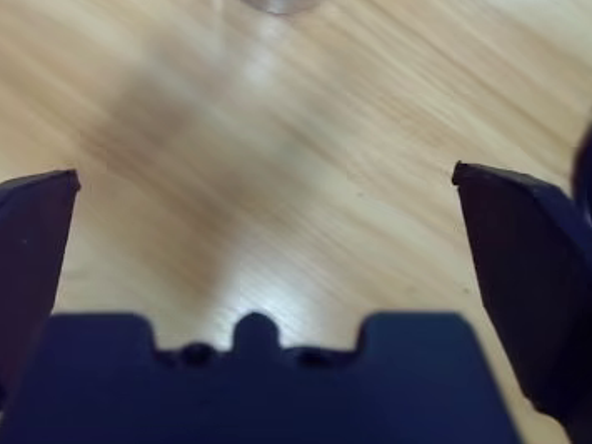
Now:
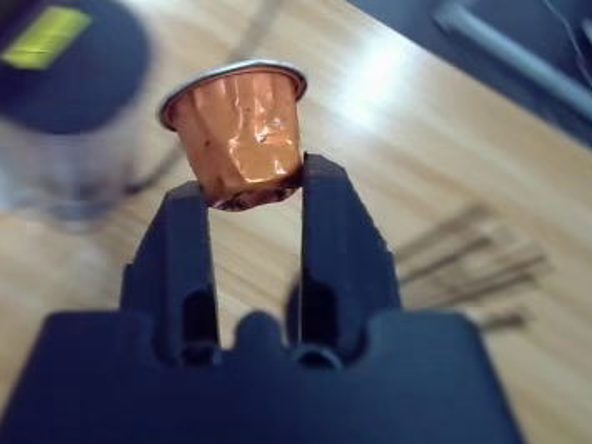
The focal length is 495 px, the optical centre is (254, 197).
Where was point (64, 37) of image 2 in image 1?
out of view
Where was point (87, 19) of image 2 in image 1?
out of view
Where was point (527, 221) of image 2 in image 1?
out of view
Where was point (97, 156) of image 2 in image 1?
out of view
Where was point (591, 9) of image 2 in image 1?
out of view
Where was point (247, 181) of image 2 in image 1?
moved
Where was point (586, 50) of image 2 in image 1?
out of view
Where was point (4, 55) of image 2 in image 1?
out of view
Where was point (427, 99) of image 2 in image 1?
out of view
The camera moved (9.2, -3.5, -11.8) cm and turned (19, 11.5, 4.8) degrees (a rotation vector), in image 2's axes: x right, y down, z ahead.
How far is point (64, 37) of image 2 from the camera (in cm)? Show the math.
Same point in image 1: out of view, so can't triangulate
Depth ≈ 26.5 cm
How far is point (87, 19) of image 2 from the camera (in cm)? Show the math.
Same point in image 1: out of view, so can't triangulate
Depth ≈ 27.2 cm
